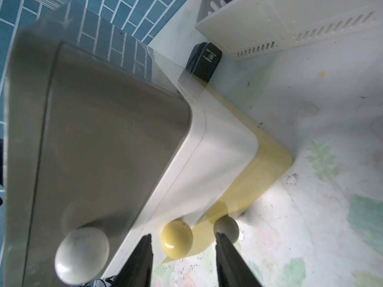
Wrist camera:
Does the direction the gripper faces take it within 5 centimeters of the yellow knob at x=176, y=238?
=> yes
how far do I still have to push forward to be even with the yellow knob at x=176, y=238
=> 0.9 inches
